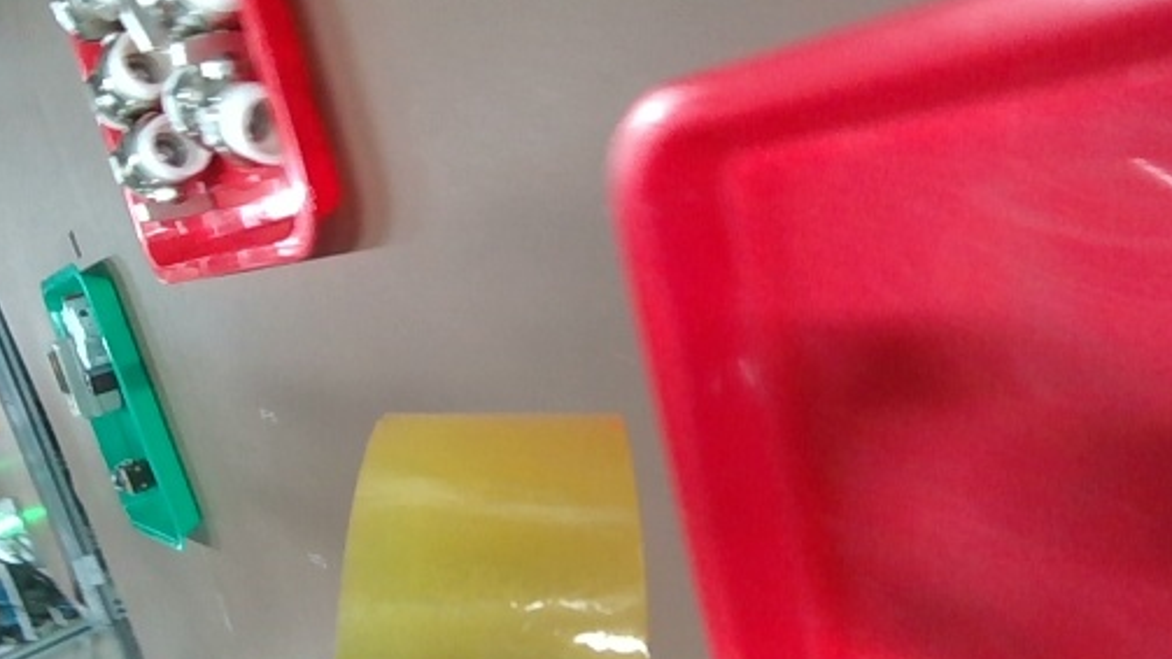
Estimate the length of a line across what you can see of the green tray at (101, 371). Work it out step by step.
Physical size ≈ 33.6 cm
Opposite edges: (63, 271), (166, 543)
Size in the image = √((166 − 63)² + (543 − 271)²) = 291 px
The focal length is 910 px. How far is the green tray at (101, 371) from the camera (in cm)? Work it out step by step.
Depth = focal length × physical size / size in the image = 910 × 33.6 / 291 = 105.1 cm
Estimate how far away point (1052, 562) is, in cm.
25.0
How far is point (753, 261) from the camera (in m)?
0.295
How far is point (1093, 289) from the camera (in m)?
0.219
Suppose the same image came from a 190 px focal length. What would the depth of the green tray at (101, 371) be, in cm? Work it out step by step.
Depth = focal length × physical size / size in the image = 190 × 33.6 / 291 = 21.9 cm
